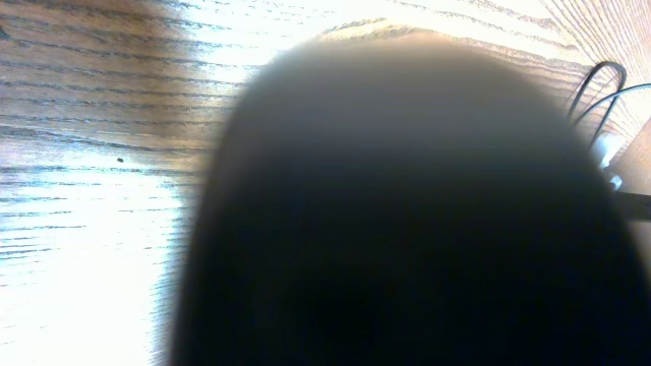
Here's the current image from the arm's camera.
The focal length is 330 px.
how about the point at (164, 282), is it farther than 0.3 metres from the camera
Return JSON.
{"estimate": false}

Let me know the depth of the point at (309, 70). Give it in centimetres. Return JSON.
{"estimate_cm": 14.3}

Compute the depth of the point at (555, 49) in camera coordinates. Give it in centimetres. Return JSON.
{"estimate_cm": 27.5}

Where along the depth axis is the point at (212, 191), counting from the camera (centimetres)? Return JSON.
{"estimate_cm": 14.4}

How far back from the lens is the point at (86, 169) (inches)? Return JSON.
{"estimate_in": 4.4}

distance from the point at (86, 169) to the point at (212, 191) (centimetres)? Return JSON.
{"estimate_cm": 4.6}

